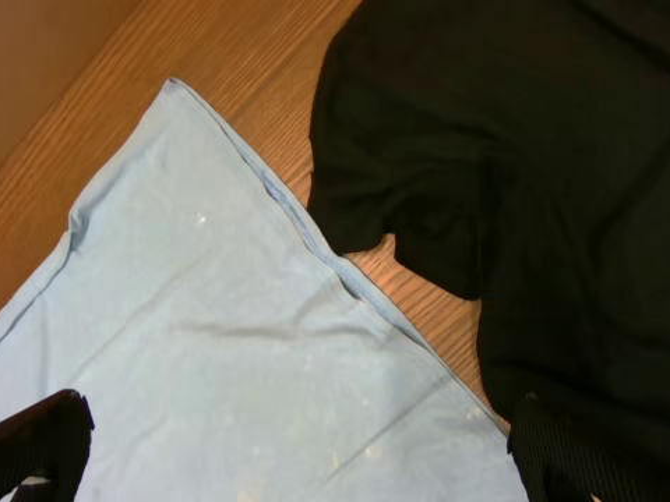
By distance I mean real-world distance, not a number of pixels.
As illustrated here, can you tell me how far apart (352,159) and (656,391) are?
28.0cm

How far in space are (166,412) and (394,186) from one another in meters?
0.290

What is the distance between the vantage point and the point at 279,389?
1.294ft

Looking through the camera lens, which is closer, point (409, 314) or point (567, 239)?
point (567, 239)

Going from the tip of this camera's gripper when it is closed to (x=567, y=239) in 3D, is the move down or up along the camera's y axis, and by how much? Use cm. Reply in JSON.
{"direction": "up", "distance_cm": 4.3}

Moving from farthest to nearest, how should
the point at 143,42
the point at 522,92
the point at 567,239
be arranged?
the point at 143,42 > the point at 522,92 > the point at 567,239

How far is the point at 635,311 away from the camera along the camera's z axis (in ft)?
1.126

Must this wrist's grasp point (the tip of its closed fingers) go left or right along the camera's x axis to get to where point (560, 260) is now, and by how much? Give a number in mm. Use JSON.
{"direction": "right", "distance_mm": 168}

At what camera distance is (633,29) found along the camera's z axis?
0.357m

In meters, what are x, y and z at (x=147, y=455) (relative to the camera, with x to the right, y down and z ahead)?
(-0.176, 0.192, 0.410)

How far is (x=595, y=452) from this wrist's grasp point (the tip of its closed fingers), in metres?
0.053

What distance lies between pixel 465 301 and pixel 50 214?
1.369 feet

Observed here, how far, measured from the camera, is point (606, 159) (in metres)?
0.356

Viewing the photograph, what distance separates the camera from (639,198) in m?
0.350

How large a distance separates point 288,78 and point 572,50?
0.773ft

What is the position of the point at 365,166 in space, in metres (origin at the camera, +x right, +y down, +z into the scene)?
(0.024, -0.070, 0.377)

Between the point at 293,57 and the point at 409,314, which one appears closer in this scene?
the point at 409,314

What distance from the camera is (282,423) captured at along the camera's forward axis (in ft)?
1.285

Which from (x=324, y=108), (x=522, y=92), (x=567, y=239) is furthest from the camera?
(x=324, y=108)

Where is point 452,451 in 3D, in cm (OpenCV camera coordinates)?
(9.3, 16.0, 36.8)

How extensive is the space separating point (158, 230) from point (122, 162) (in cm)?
7.9

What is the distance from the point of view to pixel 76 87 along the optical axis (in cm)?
45.8

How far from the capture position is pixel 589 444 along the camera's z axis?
75 millimetres

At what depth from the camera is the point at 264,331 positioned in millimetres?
401

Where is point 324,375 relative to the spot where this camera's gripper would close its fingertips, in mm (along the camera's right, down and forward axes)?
(-2, 73, 295)

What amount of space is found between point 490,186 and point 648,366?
16.9 cm

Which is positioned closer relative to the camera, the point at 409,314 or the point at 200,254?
the point at 409,314
